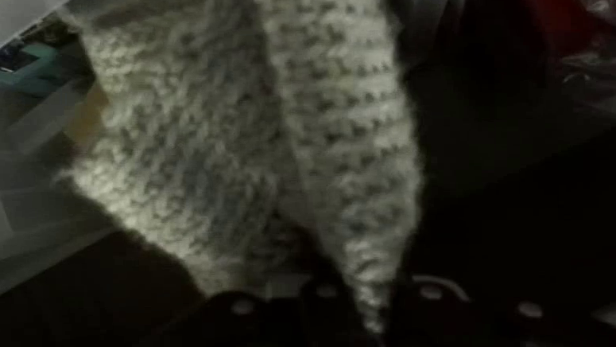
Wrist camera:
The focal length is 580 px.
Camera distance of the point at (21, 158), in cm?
The point at (21, 158) sits about 36.2 cm away.
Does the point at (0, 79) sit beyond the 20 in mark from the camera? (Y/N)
N
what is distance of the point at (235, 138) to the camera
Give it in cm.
That's 14.4 cm.
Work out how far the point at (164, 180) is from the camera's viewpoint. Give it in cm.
The point at (164, 180) sits about 14.4 cm away.
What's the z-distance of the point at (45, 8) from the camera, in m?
It's roughly 0.226 m from the lens.
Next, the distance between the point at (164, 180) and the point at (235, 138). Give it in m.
Roughly 0.021 m.
